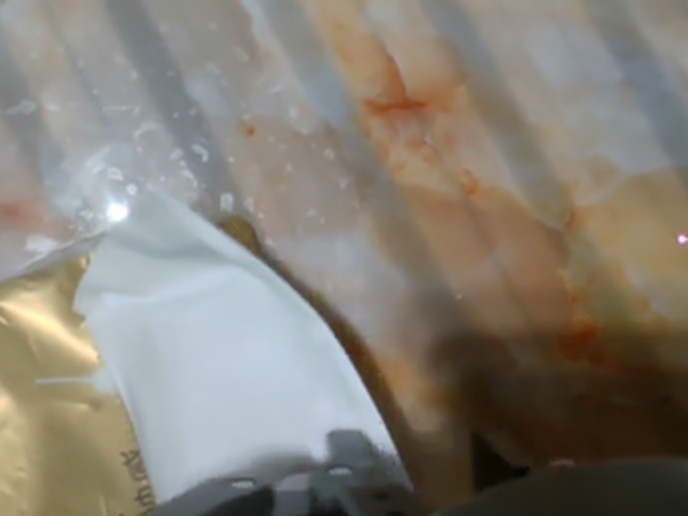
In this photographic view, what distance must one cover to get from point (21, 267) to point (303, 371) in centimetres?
12.1

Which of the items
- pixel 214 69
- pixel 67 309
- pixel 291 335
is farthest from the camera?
pixel 214 69

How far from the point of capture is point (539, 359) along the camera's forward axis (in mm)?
290

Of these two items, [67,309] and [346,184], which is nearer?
[67,309]

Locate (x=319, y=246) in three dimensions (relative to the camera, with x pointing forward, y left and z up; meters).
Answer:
(0.287, 0.008, 0.003)

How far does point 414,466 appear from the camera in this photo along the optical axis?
28.6 centimetres

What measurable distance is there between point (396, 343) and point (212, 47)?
4.34 inches

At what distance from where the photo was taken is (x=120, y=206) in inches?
11.13

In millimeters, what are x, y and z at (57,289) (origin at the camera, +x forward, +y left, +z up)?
(231, 74, -8)

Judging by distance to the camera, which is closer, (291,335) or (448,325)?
(291,335)

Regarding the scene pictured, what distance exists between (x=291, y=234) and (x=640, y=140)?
11.3 centimetres

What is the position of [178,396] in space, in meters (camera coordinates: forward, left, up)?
(0.206, 0.038, -0.032)

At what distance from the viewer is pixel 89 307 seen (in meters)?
0.228

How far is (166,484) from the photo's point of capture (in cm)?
20.7

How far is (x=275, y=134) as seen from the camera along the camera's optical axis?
0.287 metres

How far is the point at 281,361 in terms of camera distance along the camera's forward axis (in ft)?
0.669

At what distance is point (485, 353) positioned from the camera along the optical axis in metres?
0.288

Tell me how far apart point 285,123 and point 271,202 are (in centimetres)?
2.5

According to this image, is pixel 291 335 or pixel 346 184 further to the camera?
pixel 346 184

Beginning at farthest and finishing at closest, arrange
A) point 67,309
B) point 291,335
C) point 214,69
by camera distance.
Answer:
1. point 214,69
2. point 67,309
3. point 291,335

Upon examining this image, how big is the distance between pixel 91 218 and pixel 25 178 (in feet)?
0.081

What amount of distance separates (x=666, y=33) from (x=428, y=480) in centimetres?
15.9

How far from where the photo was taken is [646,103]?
0.296m
